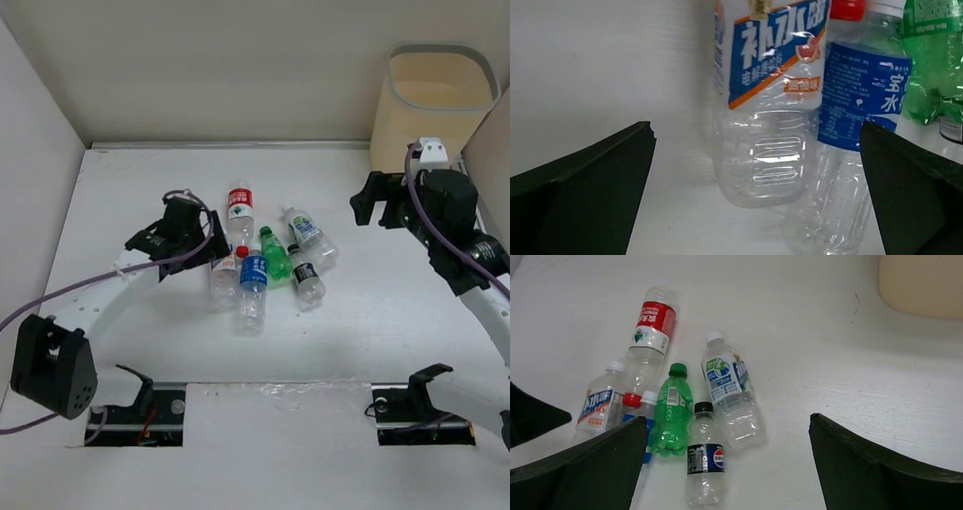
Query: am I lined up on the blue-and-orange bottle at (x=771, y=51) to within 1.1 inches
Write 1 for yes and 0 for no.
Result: 1
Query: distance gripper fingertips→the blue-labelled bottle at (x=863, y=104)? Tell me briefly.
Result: Estimated at 4.0 inches.
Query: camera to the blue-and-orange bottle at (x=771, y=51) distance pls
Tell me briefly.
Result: It's roughly 7.5 inches from the lens.
